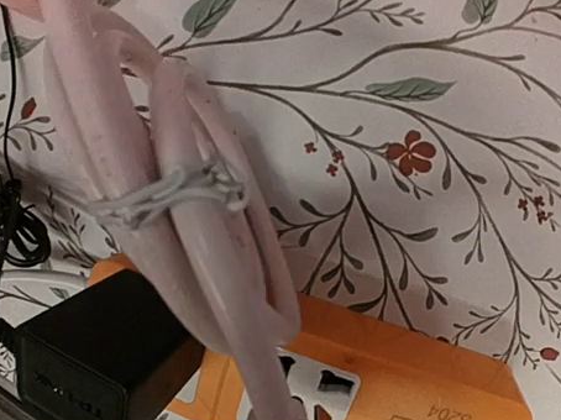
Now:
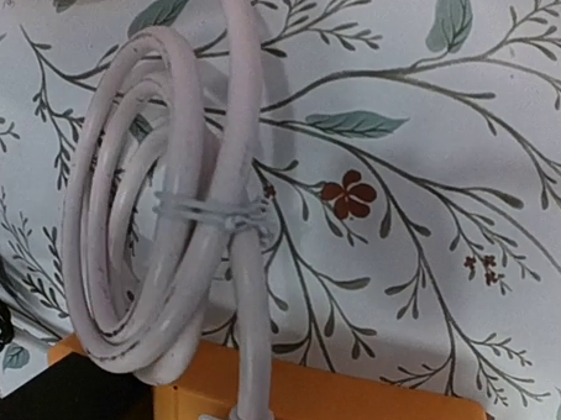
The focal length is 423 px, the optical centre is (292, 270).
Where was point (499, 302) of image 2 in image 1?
[551, 238]
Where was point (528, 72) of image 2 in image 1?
[548, 35]
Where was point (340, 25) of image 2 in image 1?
[387, 5]
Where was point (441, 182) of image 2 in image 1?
[490, 134]
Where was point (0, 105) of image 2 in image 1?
[43, 105]
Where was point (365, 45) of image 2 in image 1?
[410, 21]
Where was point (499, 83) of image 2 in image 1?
[527, 46]
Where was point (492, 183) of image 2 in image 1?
[532, 132]
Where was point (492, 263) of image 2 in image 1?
[541, 203]
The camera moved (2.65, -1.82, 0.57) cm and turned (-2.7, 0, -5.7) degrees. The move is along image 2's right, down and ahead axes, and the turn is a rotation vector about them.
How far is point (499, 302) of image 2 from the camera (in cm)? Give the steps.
Match in image 1: (551, 238)
Lens distortion: too large to triangulate
Depth: about 12.3 cm
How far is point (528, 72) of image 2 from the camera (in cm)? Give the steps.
Match in image 1: (548, 35)
Lens distortion: too large to triangulate
Depth: about 10.1 cm
